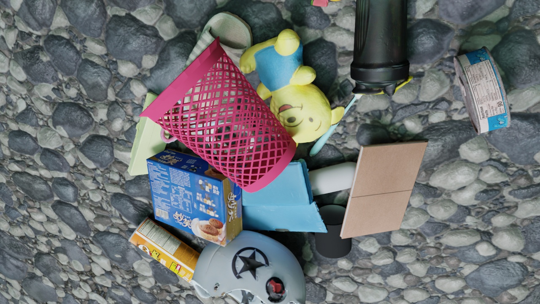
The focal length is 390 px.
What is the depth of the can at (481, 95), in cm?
60.4
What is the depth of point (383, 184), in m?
0.750
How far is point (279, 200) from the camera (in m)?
0.783
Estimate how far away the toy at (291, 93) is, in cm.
70.7
